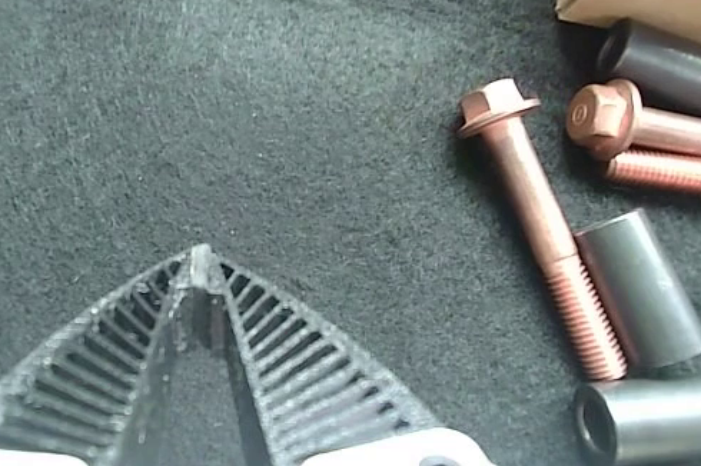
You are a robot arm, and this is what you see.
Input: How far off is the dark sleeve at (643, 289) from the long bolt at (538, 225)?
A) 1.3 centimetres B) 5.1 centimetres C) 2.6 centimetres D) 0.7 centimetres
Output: C)
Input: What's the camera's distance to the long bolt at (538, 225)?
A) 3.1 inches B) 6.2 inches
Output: B)
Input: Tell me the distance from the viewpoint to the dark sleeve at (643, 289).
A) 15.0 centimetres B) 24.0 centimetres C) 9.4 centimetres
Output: A)
